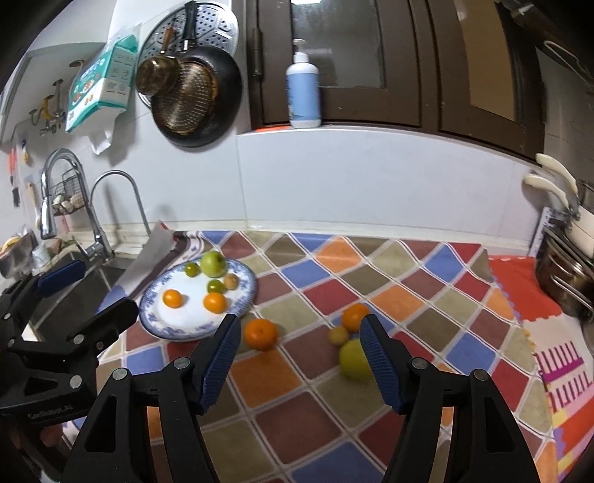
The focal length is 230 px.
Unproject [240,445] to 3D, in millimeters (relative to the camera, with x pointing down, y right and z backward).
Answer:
(190, -60, -165)

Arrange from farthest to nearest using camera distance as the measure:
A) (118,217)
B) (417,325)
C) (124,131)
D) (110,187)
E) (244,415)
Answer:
(118,217) > (110,187) > (124,131) > (417,325) > (244,415)

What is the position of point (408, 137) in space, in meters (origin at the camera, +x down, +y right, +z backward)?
(-0.212, 0.194, -0.339)

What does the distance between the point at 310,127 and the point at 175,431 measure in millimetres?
446

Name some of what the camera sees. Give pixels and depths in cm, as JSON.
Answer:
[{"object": "checkered tablecloth", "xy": [304, 405], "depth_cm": 20.9}, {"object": "yellow-green apple", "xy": [355, 359], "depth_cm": 21.6}, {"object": "small yellowish fruit", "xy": [338, 335], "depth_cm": 26.9}, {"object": "blue-rimmed plate", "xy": [178, 327], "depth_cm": 30.0}, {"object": "green apple", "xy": [212, 264], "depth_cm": 39.0}]

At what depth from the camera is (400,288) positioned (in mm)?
361

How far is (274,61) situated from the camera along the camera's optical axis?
1.151ft

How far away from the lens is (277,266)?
17.27 inches

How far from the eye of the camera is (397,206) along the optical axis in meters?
0.413

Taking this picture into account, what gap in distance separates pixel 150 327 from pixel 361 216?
1.406 feet

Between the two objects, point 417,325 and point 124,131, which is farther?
point 124,131

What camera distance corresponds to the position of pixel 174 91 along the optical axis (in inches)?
12.18

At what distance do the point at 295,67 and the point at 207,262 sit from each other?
0.394m

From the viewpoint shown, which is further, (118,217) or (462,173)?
(118,217)

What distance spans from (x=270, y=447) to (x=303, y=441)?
34mm

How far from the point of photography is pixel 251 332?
0.866 ft

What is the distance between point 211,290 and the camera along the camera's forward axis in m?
0.352

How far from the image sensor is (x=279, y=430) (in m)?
0.183
